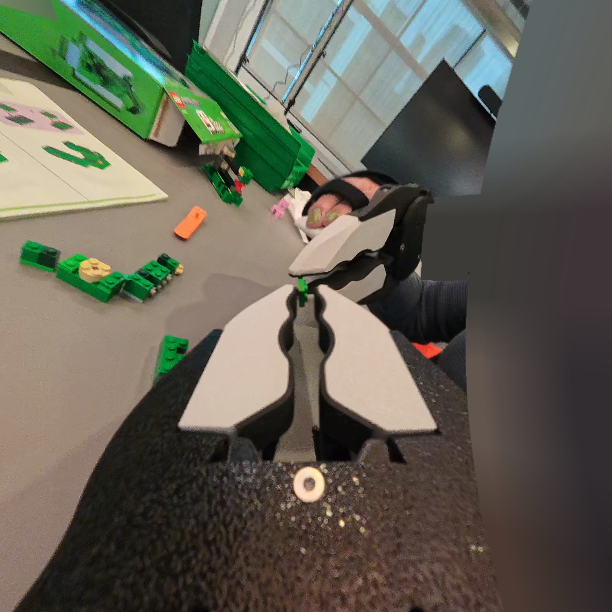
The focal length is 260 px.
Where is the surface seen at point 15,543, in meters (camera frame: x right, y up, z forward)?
(-0.109, -0.089, 0.096)

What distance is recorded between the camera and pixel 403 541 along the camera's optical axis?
0.043 m

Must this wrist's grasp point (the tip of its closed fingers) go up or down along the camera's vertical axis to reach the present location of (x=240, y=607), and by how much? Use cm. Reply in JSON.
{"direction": "down", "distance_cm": 5.2}

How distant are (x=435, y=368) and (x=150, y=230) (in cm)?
28.2

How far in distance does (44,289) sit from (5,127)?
0.606 feet

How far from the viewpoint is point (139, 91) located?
1.129 ft

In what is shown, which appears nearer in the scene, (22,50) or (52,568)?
(52,568)

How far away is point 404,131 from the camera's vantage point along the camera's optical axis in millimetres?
2379

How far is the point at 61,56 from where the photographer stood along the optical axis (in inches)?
12.83

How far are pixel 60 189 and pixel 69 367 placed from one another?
0.170m

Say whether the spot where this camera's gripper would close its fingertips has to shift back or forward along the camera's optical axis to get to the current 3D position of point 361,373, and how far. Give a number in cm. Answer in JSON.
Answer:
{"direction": "back", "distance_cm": 6.6}

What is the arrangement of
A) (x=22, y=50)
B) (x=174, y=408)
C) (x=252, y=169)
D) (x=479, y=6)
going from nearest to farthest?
(x=174, y=408)
(x=22, y=50)
(x=252, y=169)
(x=479, y=6)

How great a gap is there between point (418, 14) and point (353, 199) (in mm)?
4585

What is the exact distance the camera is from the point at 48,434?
12.0 centimetres

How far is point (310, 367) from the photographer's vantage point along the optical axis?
0.921 feet

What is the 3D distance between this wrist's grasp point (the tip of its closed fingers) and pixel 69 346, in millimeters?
141

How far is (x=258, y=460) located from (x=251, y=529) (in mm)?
14

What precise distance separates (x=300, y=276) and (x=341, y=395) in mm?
99

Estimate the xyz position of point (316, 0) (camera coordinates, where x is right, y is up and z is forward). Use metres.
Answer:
(0.122, 3.724, 3.130)

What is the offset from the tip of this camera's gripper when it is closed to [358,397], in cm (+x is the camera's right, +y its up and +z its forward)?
(1.4, -3.4, -7.3)

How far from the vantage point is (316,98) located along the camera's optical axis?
357.1 centimetres

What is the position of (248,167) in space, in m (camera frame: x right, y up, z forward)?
(-0.135, 0.322, 0.597)

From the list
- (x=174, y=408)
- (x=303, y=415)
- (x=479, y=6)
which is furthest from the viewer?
(x=479, y=6)

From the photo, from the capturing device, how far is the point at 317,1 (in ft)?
10.276

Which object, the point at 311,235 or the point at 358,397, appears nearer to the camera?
the point at 358,397

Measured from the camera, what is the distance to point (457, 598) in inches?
1.48

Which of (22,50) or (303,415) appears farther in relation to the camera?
(22,50)
